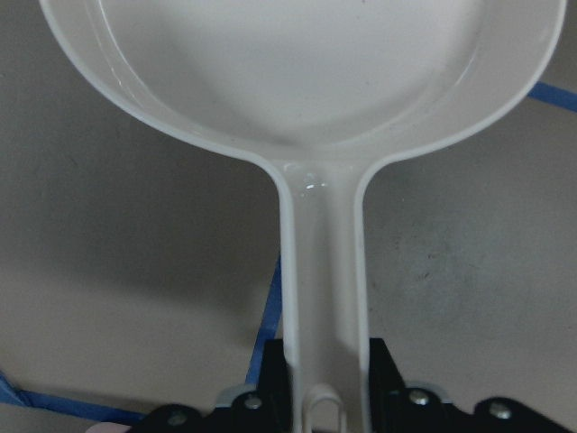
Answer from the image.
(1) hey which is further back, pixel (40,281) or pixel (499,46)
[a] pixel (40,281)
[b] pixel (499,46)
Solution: a
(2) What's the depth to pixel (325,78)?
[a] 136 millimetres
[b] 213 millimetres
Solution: b
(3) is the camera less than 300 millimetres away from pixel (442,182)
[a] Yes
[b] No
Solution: a
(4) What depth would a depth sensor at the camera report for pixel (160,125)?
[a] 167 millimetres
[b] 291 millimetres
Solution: a
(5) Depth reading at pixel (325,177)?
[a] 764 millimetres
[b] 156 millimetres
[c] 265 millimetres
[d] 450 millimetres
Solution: b
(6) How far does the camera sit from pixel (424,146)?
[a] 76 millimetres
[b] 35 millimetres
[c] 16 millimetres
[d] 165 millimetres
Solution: d
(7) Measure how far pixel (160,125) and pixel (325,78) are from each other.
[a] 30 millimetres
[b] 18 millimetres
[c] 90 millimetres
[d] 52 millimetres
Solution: c
